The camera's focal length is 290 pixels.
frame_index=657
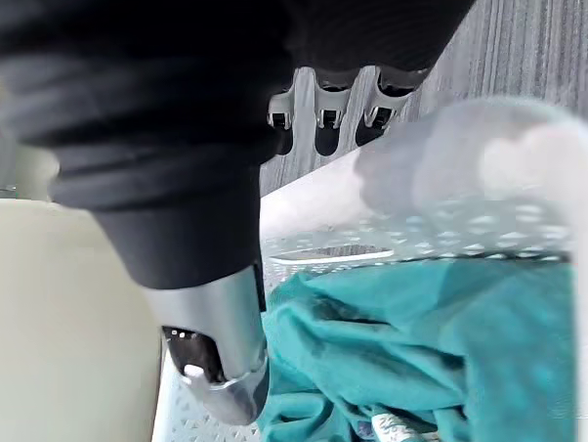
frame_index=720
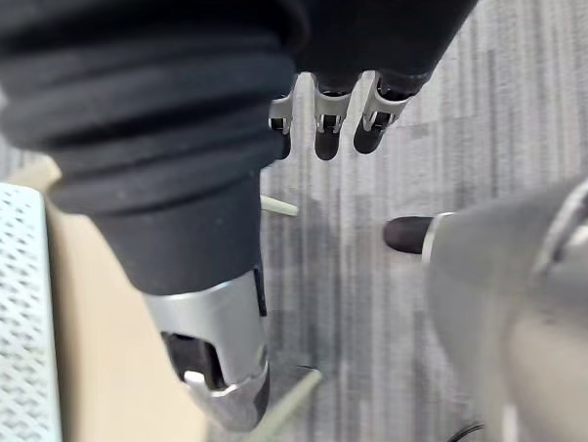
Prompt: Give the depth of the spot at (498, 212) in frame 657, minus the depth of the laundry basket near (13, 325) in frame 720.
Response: -10.8 cm.

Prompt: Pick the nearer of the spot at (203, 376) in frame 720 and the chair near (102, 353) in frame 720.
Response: The spot at (203, 376) in frame 720.

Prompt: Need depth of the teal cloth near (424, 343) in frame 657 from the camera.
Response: 12.9 cm.

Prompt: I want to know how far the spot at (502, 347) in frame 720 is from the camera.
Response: 17.1 cm.

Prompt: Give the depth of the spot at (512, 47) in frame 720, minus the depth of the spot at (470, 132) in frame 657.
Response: 45.0 cm.

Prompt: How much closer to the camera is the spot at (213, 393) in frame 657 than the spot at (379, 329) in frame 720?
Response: 48.2 cm.

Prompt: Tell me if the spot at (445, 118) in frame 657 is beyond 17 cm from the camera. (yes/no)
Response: No.

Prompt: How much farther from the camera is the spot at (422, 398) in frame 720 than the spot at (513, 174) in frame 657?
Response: 44.9 cm.

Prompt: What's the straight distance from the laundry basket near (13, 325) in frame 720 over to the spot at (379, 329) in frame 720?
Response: 52.1 cm.

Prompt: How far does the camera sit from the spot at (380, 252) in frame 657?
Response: 14.5 cm.

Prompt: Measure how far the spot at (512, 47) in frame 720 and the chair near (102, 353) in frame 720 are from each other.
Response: 72.6 cm.

